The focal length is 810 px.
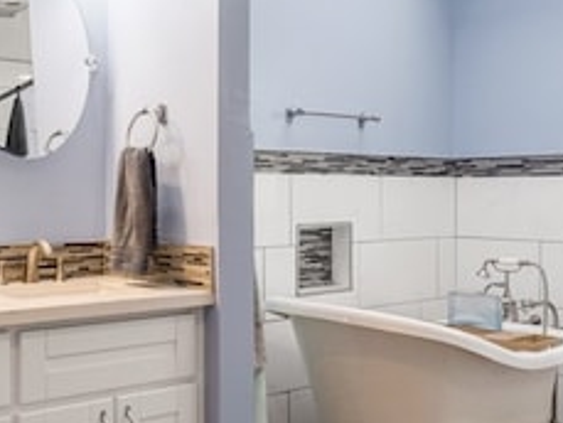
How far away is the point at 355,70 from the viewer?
3.78 m

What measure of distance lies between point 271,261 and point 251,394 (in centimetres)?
91

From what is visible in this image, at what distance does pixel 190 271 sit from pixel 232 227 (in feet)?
0.64

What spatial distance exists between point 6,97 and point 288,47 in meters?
1.35

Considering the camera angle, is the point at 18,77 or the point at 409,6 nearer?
the point at 18,77

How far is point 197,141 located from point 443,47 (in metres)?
2.19

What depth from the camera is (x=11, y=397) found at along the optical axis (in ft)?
6.46

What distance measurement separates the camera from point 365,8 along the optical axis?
3.82 meters

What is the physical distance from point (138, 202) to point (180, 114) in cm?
31

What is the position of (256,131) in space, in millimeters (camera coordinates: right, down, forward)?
(-113, -327, 3339)

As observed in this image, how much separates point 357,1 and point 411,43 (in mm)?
434

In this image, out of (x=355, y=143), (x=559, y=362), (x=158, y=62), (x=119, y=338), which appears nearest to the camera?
(x=119, y=338)

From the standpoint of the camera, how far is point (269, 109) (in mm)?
3392

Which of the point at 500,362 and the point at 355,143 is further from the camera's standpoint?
the point at 355,143

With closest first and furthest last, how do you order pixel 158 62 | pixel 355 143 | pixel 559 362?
1. pixel 158 62
2. pixel 559 362
3. pixel 355 143

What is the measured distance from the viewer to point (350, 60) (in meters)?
3.75

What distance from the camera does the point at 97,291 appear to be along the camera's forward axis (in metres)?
2.35

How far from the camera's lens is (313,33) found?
359cm

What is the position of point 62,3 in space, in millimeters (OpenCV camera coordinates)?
(-756, -717, 2704)

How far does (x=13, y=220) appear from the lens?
8.47 feet

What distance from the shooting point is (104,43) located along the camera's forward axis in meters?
2.83

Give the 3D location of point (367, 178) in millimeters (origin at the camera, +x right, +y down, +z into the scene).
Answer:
(374, -151, 3822)

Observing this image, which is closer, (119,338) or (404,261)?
(119,338)
